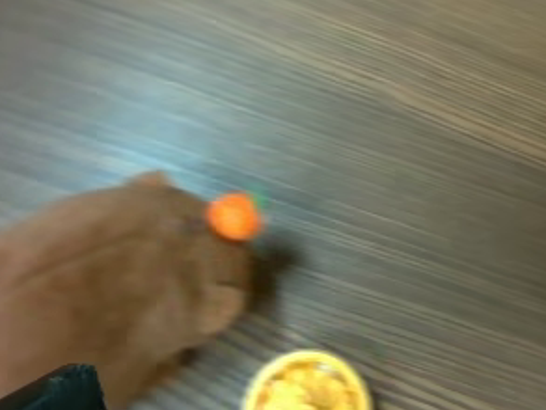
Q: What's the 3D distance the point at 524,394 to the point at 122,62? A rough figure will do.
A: 26 centimeters
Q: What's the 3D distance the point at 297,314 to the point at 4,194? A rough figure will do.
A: 15 centimeters
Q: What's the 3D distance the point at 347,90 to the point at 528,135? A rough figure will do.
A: 10 centimeters
